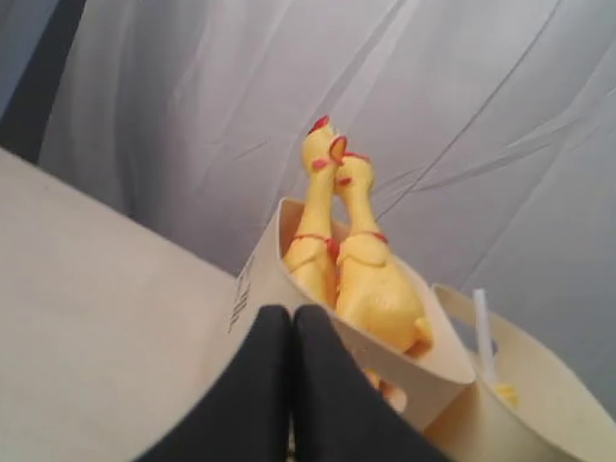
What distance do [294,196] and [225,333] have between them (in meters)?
0.365

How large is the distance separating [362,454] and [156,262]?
59.2 centimetres

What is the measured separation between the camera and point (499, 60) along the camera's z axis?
768 mm

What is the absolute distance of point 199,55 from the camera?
2.586 feet

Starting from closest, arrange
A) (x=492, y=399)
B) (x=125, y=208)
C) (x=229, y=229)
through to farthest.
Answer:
(x=492, y=399)
(x=229, y=229)
(x=125, y=208)

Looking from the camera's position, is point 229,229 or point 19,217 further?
point 229,229

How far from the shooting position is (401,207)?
0.826 metres

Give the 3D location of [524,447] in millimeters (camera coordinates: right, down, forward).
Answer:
(153, 152, 438)

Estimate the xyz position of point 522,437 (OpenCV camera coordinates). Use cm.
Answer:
(15.1, 14.5, 43.8)

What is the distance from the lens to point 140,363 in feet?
1.573

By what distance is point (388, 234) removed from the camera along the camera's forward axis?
2.753ft

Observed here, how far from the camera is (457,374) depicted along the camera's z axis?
18.39 inches

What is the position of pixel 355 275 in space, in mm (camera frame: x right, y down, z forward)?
(43, 40, 541)

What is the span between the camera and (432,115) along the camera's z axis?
0.788m

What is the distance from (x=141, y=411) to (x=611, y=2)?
73.0 cm

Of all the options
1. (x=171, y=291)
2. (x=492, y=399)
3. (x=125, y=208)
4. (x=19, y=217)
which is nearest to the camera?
(x=492, y=399)

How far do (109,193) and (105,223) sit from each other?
13.94 inches

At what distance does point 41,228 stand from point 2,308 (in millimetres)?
139

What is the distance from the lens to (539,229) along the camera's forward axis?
83.7cm

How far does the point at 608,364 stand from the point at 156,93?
0.767m

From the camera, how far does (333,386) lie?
0.284 ft

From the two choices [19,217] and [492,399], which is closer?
[492,399]

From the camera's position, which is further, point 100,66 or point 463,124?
point 100,66
